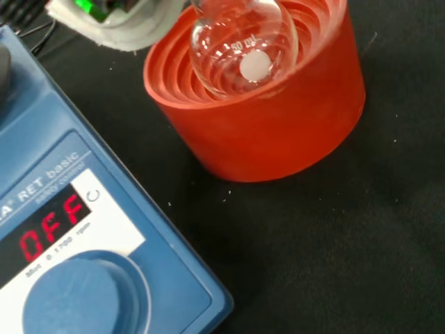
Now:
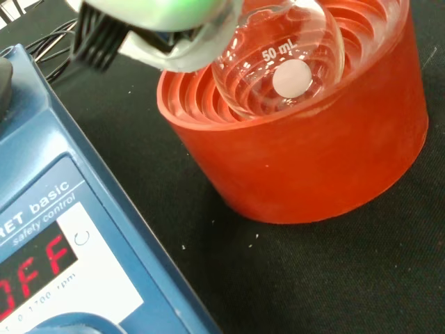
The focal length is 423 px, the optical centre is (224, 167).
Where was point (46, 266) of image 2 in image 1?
[65, 218]
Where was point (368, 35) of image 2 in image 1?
[317, 27]
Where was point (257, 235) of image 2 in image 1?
[230, 191]
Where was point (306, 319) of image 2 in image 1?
[267, 251]
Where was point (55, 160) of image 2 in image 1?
[64, 135]
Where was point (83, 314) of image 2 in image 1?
[99, 251]
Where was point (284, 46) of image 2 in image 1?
[248, 39]
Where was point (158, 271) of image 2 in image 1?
[155, 217]
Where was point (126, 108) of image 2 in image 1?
[109, 84]
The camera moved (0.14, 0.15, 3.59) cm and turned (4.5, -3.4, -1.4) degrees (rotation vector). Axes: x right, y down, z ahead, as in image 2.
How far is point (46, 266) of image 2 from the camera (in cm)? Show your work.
Match in image 1: (65, 218)
Lens distortion: small
With the camera's turn undone = (65, 218) rotated by (-4.5, 3.4, 1.4) degrees = (90, 247)
Parallax in x = 90 - 46 = 44 px
Pixels from centre = 90 - 224 = -134 px
Depth = (focal length * move right - pixels from centre * move ahead) / parallax = (423 * 0.14 - (-134) * 3.59) / 44 = (59.22 - (-481.06)) / 44 = 540.28 / 44 = 12.3 cm
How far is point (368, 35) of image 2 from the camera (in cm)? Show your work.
Match in image 1: (317, 27)
Lens distortion: small
With the camera's turn undone = (317, 27) rotated by (-4.5, 3.4, 1.4) degrees = (344, 64)
Parallax in y = 64 - 35 = 29 px
Pixels from centre = 64 - 167 = -103 px
Depth = (focal length * move down - pixels from centre * move ahead) / parallax = (423 * 0.15 - (-103) * 3.59) / 29 = (63.45 - (-369.77)) / 29 = 433.22 / 29 = 14.9 cm
